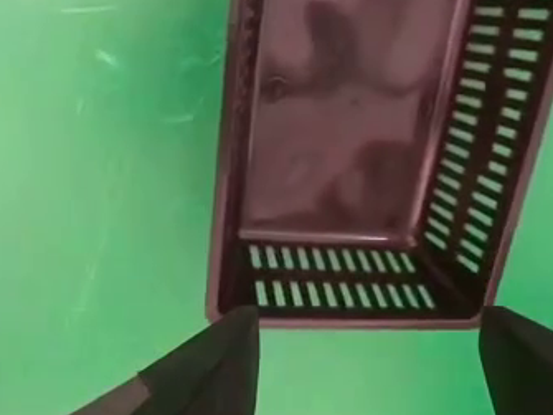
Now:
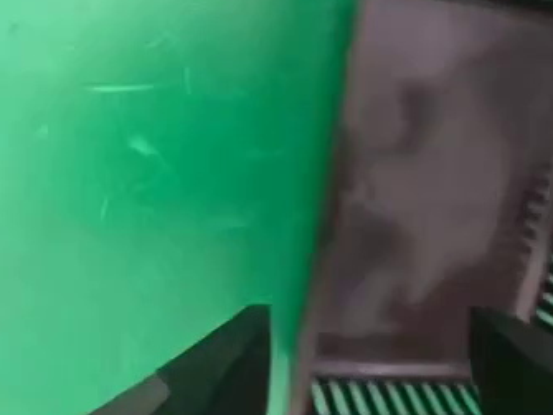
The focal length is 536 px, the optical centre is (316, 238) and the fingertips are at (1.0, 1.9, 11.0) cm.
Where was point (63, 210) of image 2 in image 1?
[48, 109]
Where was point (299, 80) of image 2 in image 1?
[223, 1]
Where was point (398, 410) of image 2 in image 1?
[318, 264]
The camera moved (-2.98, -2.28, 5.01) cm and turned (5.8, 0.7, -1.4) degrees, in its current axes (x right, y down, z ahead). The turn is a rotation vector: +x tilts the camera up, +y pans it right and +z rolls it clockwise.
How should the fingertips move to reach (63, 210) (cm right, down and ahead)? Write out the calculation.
Match in image 1: (48, 109)
Lens distortion: small
With the camera's turn undone = (48, 109) rotated by (-5.8, -0.7, 1.4) degrees = (48, 158)
Parallax in y = 158 - 210 = -52 px
Pixels from centre = 158 - 238 = -80 px
Depth = (focal length × move down - pixels from centre × move ahead) / parallax = (536 × (-2.28) - (-80) × 5.01) / (-52) = (-1222.08 - (-400.8)) / (-52) = -821.28 / (-52) = 15.8 cm
Right of the camera = (x - centre x) × depth / focal length = (63 - 316) × 15.8 / 536 = -7.5 cm
Down from the camera = (y - centre y) × depth / focal length = (210 - 238) × 15.8 / 536 = -0.8 cm
Offset = (right, down, depth) - fingertips = (-7.5, -0.8, 15.8) - (1.0, 1.9, 11.0) = (-8.5, -2.7, 4.8) cm
Is that point where the fingertips would close? no
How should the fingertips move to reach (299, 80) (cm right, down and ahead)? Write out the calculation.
Match in image 1: (223, 1)
Lens distortion: small
With the camera's turn undone = (223, 1) rotated by (-5.8, -0.7, 1.4) degrees = (225, 61)
Parallax in x = 225 - 299 = -74 px
Pixels from centre = 225 - 316 = -91 px
Depth = (focal length × move right - pixels from centre × move ahead) / parallax = (536 × (-2.98) - (-91) × 5.01) / (-74) = (-1597.28 - (-455.91)) / (-74) = -1141.37 / (-74) = 15.4 cm
Right of the camera = (x - centre x) × depth / focal length = (299 - 316) × 15.4 / 536 = -0.5 cm
Down from the camera = (y - centre y) × depth / focal length = (80 - 238) × 15.4 / 536 = -4.5 cm
Offset = (right, down, depth) - fingertips = (-0.5, -4.5, 15.4) - (1.0, 1.9, 11.0) = (-1.5, -6.4, 4.4) cm
Is that point where the fingertips would close? no
